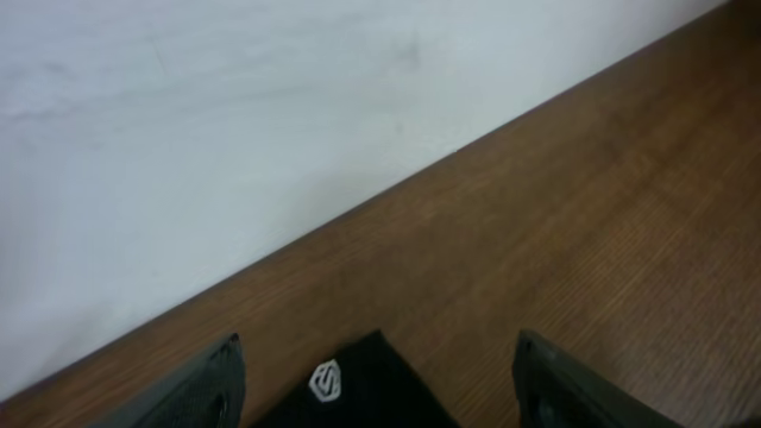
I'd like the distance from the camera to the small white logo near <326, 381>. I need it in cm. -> 18.9
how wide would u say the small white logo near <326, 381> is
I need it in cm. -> 1.6
